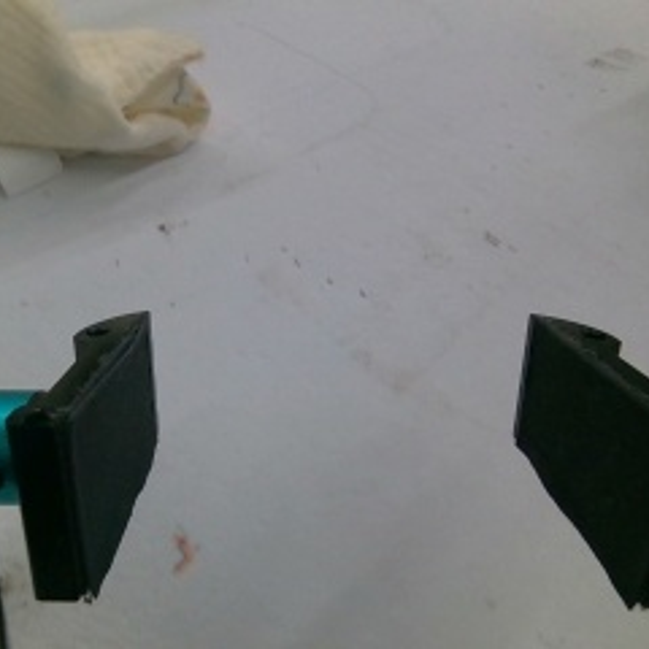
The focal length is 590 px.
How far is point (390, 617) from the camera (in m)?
0.16
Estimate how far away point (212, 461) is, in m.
0.18
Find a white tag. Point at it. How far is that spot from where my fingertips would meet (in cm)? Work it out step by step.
Where the fingertips would meet: at (331, 363), depth ≈ 11.4 cm
White tag: at (25, 166), depth ≈ 25.8 cm
Forward = object depth - fingertip depth = 25.8 - 11.4 = 14.4 cm
Right of the fingertips ≈ -12.3 cm
Down from the fingertips ≈ -7.7 cm
Distance = √(forward² + right² + down²) = √(14.4² + (-12.3)² + (-7.7)²) = 20.4 cm
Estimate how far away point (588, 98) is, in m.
0.37
